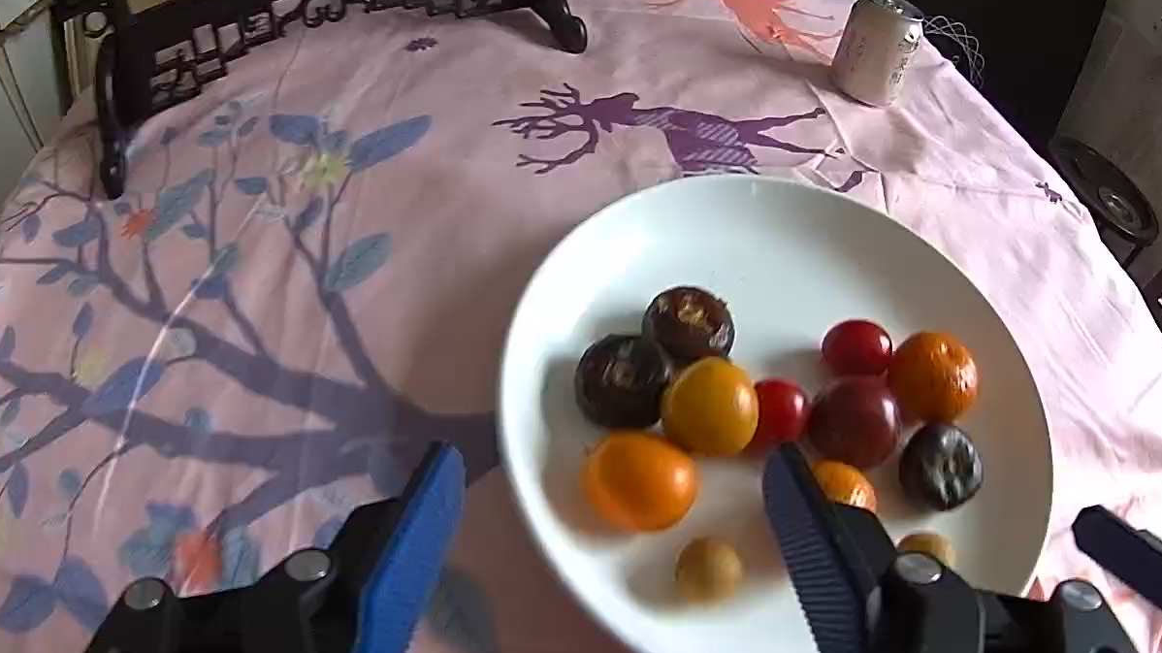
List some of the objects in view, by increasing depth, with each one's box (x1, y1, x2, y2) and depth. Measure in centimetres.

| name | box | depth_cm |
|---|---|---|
| red cherry tomato | [747, 378, 809, 451] | 22.1 |
| red cherry tomato | [822, 320, 892, 376] | 25.1 |

